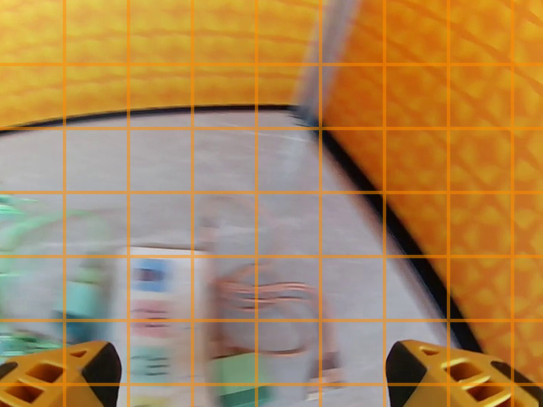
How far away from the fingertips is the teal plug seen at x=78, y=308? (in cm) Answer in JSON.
{"answer_cm": 19.4}
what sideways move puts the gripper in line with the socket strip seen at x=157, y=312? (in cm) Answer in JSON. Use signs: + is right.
{"right_cm": -8.2}
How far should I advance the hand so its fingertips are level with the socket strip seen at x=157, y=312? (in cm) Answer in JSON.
{"answer_cm": 11.2}
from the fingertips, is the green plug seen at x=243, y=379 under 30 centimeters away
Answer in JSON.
{"answer": true}
